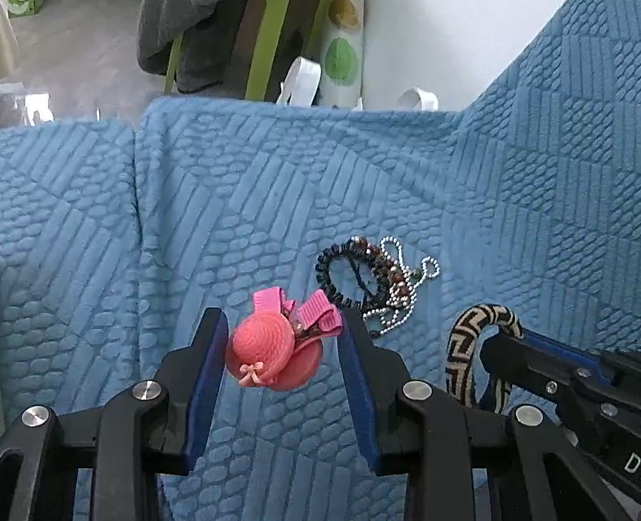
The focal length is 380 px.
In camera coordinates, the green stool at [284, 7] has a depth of 22.2 inches.
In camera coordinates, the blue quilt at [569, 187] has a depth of 12.4 inches.
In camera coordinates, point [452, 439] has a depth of 2.7 inches.
